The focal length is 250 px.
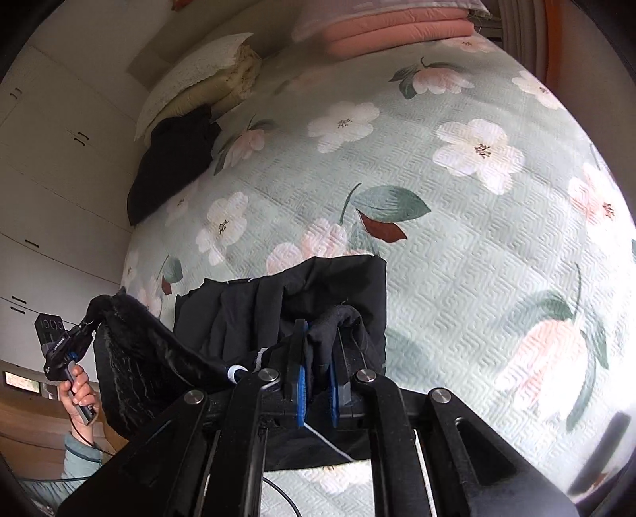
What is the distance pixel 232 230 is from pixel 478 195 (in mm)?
525

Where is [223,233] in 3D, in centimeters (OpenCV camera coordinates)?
(-23.0, -7.5, 57.0)

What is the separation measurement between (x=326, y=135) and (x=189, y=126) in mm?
582

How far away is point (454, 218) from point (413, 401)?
1.177 ft

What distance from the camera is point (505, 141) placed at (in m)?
0.328

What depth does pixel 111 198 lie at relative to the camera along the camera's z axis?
4.234ft

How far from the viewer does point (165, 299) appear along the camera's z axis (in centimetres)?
61.4

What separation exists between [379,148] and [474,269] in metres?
0.303

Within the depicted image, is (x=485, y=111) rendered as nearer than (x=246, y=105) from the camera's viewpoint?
Yes

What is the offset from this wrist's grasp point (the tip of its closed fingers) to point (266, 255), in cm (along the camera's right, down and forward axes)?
(-10.3, -5.3, 35.5)

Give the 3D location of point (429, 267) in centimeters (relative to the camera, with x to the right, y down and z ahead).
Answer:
(16.9, 0.5, 34.0)

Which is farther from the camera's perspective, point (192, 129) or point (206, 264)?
point (192, 129)

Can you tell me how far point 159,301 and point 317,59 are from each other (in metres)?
1.054

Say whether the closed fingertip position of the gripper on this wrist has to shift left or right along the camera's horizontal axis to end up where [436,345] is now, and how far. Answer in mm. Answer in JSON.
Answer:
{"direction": "right", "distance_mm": 167}

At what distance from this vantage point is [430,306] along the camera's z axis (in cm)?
32.3

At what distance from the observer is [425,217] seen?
1.202 ft

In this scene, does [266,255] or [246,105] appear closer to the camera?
[266,255]

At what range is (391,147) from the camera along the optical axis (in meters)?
0.438

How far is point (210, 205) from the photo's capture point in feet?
2.117

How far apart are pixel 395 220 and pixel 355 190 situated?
0.337ft

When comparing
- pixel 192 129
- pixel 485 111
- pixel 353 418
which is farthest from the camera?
pixel 192 129

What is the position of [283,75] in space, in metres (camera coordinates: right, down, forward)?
(-0.136, -0.770, 0.772)

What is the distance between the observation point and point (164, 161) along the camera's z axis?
2.367 ft

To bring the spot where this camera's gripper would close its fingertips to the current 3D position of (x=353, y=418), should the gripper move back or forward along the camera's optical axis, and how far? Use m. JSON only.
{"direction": "back", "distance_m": 0.067}

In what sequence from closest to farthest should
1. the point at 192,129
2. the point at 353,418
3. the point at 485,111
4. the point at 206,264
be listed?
the point at 353,418
the point at 485,111
the point at 206,264
the point at 192,129

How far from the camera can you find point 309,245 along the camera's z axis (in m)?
0.447

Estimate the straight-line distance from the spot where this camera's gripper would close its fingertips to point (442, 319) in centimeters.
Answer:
25.6
